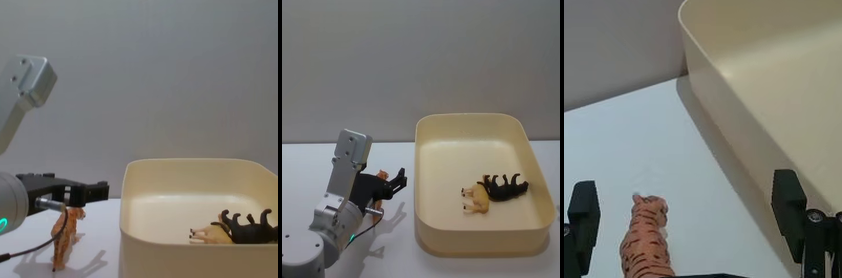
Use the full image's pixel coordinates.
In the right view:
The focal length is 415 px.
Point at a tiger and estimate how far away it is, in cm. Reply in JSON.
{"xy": [644, 241], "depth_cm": 20.0}
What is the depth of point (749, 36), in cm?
38.5
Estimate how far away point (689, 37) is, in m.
0.30
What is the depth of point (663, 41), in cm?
37.1
